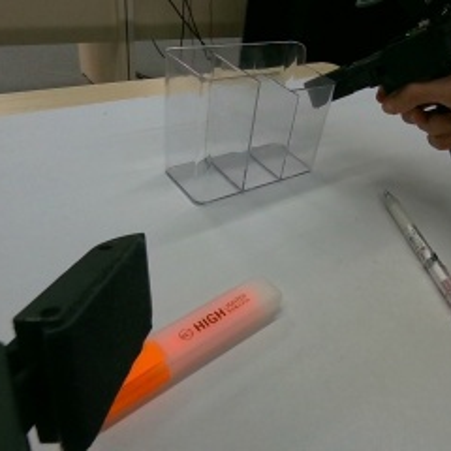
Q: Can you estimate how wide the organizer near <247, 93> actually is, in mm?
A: 132 mm
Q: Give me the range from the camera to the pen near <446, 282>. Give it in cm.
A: 29 cm
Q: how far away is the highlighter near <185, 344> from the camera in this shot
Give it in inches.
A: 8 in
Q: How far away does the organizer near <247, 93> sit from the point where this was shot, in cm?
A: 28 cm
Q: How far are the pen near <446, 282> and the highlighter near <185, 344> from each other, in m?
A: 0.19 m
